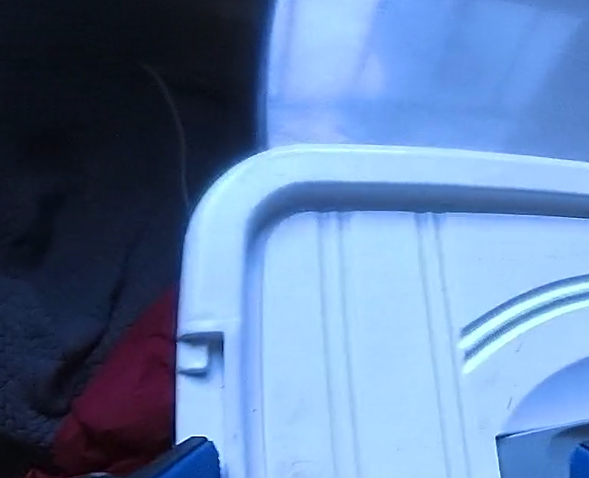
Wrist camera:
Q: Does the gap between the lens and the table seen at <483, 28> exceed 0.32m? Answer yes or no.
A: no
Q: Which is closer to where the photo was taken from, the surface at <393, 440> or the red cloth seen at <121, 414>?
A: the surface at <393, 440>
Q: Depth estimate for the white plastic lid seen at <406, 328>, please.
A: about 0.156m
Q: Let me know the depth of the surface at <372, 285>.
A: about 0.161m
